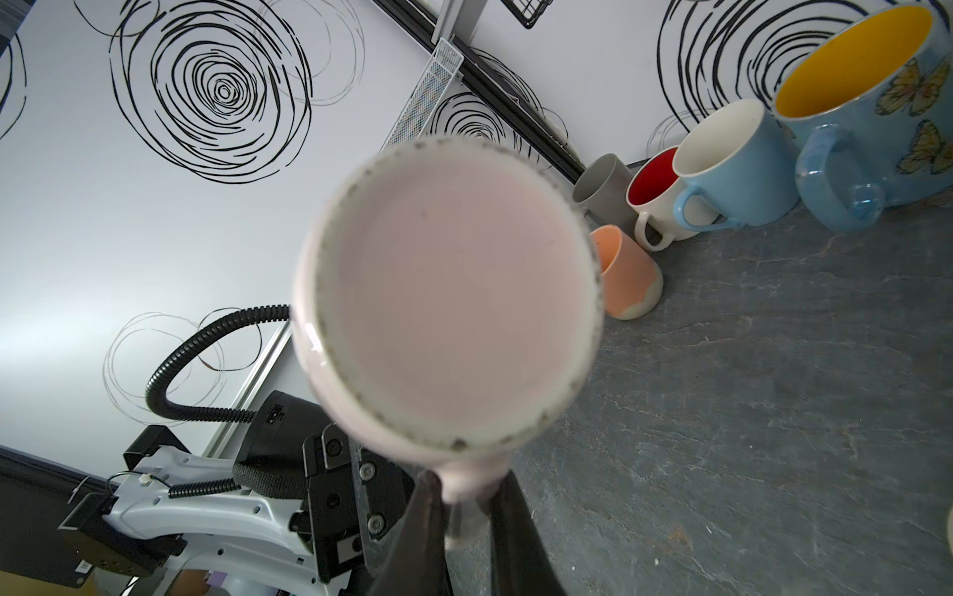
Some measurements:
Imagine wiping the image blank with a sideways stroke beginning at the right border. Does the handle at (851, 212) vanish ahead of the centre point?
yes
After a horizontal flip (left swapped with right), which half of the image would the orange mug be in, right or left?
left
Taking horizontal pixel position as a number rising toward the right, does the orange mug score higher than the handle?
no
